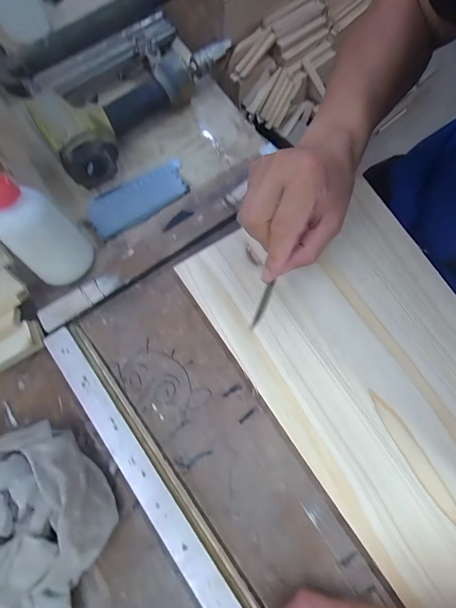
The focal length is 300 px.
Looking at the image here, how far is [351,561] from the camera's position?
265 mm

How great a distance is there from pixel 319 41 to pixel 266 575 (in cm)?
139.0

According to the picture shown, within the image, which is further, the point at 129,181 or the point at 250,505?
the point at 129,181

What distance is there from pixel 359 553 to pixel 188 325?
25.7 cm

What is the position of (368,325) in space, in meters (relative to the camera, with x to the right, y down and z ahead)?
(0.144, 0.022, 0.311)

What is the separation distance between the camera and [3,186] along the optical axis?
25.1 cm

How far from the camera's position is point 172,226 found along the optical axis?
352mm

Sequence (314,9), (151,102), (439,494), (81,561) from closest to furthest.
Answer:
(81,561)
(439,494)
(151,102)
(314,9)

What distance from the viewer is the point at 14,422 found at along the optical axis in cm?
30.6

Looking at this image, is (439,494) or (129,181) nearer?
(439,494)

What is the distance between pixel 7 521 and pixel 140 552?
113 millimetres

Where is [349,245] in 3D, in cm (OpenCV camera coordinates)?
(12.8, -6.2, 32.1)

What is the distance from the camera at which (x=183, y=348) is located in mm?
318

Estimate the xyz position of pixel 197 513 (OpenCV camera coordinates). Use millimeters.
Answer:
(-28, 189, 274)

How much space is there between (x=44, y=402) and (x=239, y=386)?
201mm

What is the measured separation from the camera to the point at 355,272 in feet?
1.051

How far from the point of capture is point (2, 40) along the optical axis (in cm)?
42.6

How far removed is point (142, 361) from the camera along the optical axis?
0.317 m

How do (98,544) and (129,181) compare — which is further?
(129,181)

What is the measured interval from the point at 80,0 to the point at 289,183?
1.630 feet

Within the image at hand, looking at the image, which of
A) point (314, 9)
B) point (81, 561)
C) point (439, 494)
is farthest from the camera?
point (314, 9)

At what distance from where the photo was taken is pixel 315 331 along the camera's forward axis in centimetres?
31.4

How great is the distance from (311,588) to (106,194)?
17.70 inches
